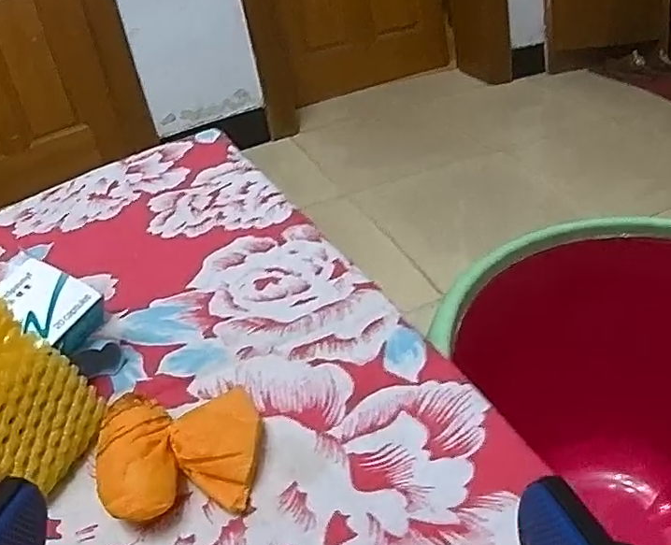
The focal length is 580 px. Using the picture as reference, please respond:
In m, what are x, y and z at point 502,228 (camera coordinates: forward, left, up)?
(1.306, -0.391, 0.106)

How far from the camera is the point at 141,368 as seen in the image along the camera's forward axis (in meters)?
0.259

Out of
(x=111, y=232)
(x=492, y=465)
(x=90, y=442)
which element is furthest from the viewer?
(x=111, y=232)

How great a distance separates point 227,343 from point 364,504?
0.110 m

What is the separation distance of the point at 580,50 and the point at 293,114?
4.115 feet

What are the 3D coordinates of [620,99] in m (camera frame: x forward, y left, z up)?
(1.884, -1.063, 0.652)

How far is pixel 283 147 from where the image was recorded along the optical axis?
183.5cm

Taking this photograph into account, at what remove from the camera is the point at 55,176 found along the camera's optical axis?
186.0 centimetres

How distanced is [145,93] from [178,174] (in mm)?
1370

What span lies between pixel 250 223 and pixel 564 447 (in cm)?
31.6

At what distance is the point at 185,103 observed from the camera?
1.710 metres

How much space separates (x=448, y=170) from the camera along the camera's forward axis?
155.5 centimetres

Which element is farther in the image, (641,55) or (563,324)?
(641,55)

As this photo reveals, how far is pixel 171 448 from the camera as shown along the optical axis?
0.196 metres

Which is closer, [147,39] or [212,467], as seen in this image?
[212,467]

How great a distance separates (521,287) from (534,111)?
168.3 centimetres

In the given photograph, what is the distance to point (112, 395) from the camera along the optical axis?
24.7 centimetres

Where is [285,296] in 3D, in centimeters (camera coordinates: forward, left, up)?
(28.8, 2.5, -1.2)

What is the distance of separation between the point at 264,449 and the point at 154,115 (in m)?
1.668

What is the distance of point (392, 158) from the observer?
1665 mm

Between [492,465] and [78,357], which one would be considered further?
[78,357]

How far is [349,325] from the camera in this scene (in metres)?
0.263

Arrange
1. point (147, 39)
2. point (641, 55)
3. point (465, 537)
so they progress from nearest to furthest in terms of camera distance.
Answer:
point (465, 537)
point (147, 39)
point (641, 55)
